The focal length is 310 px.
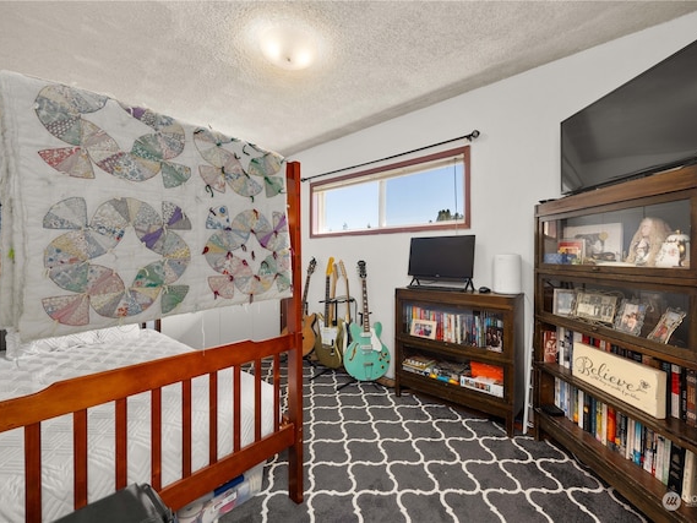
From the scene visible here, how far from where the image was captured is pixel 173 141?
1.03 metres

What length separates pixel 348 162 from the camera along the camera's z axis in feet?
10.9

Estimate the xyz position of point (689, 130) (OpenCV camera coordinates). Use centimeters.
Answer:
(144, -55, 124)

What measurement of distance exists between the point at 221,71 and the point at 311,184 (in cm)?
165

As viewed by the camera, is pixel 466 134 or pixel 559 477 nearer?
pixel 559 477

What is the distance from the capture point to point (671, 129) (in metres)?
1.31

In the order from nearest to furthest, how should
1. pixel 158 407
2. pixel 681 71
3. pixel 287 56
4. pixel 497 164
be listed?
pixel 158 407 < pixel 681 71 < pixel 287 56 < pixel 497 164

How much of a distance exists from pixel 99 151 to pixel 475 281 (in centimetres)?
236

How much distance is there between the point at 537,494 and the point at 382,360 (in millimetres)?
1453

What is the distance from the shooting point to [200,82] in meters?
2.30

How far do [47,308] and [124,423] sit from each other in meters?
0.44

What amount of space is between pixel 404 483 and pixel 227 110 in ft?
10.0

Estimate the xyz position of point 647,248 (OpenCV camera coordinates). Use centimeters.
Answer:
(134, -6, 133)

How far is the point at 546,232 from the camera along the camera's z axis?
74.5 inches

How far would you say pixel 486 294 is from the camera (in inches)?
83.1

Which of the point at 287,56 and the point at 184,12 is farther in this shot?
the point at 287,56

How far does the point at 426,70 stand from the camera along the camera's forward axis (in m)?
2.12

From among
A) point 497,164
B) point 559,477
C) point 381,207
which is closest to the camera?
point 559,477

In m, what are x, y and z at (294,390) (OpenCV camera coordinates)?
(-0.25, 0.60, 1.45)

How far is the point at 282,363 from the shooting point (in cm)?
341

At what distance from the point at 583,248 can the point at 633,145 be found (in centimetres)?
55

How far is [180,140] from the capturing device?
3.42 feet
